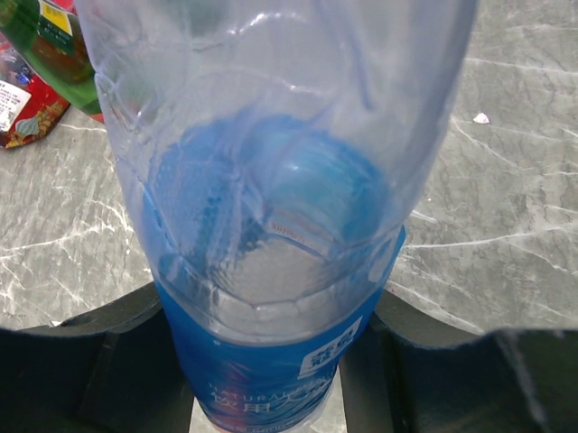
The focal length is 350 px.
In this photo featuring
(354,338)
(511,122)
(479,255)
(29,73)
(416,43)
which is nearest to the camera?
(354,338)

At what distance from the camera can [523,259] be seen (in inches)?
8.11

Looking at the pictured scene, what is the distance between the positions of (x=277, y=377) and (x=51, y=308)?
331 mm

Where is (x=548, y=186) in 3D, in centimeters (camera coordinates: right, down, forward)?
(16.0, -2.0, 21.4)

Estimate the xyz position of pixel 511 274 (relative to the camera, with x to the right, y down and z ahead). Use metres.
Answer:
(0.132, 0.033, 0.206)

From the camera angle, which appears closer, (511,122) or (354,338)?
(354,338)

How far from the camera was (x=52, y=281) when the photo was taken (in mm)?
340

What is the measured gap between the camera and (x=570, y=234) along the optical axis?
0.20 metres

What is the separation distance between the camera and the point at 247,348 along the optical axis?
0.254 feet

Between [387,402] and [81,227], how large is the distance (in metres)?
0.36

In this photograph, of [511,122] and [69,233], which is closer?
[511,122]

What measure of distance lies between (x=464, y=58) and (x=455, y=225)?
0.439 ft

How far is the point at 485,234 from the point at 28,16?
14.16 inches

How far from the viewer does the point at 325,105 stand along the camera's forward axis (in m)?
0.27

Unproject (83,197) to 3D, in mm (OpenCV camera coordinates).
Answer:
(-213, -23, 366)

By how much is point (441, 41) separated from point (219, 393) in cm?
29.4

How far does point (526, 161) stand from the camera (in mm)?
224

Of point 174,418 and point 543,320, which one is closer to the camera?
point 174,418

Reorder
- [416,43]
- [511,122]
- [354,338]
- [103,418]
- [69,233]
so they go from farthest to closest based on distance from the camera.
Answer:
1. [69,233]
2. [416,43]
3. [511,122]
4. [354,338]
5. [103,418]

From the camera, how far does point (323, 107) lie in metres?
0.27

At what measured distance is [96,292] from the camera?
31.5cm

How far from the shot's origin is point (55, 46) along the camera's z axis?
277mm

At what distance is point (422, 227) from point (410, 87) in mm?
112
